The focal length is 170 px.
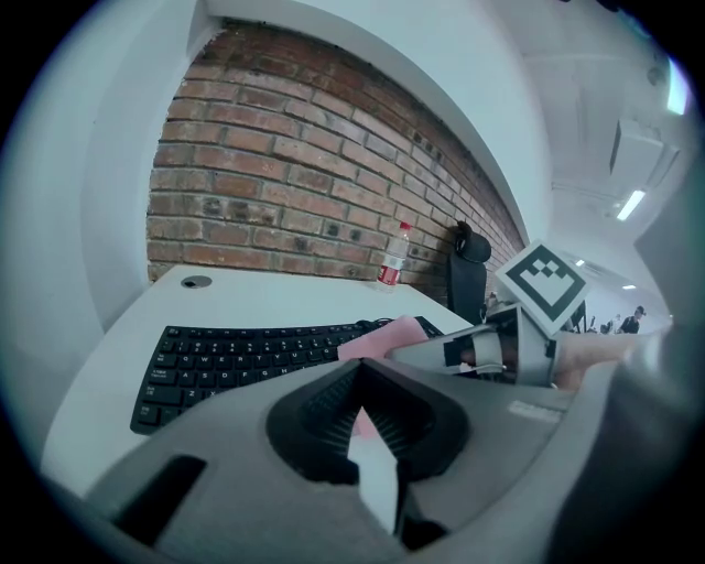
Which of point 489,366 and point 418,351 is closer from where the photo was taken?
point 489,366

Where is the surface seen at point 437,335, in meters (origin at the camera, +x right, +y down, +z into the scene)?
(0.164, 0.110, 0.306)

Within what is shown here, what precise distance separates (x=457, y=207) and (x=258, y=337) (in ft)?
3.00

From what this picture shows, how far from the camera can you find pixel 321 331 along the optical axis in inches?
8.84

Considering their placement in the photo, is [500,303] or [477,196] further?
[477,196]

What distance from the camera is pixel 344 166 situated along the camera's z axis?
1.378ft

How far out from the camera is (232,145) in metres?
0.28

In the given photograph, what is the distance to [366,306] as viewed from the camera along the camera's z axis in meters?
0.41

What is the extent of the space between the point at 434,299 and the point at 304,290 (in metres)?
0.74

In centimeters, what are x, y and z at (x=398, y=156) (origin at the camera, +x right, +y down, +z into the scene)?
(14.2, -41.7, 47.7)

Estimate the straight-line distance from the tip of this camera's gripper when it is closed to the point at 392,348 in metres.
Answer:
0.06

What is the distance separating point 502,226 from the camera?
1.06 meters

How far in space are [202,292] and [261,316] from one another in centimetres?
14.3

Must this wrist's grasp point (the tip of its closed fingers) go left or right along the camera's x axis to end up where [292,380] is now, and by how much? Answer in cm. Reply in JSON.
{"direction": "left", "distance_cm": 4.1}

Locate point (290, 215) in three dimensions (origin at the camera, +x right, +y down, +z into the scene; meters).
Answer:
(-0.174, -0.173, 0.408)

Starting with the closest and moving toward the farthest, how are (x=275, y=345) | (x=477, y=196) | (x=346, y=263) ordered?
(x=275, y=345), (x=346, y=263), (x=477, y=196)

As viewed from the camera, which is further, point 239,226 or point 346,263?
point 346,263

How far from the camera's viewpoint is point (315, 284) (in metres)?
0.45

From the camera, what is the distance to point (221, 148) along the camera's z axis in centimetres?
26.5

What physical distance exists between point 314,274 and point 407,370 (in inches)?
17.78

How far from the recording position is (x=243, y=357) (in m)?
0.15

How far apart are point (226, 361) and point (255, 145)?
17.91 inches

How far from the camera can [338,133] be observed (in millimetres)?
374

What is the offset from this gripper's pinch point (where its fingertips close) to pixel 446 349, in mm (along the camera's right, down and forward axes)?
(64, 2, 8)

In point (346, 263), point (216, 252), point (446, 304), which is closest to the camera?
point (216, 252)

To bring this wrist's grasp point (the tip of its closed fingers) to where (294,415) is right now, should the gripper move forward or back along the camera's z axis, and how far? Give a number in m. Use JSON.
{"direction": "back", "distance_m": 0.060}

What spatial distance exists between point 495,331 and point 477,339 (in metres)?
0.02
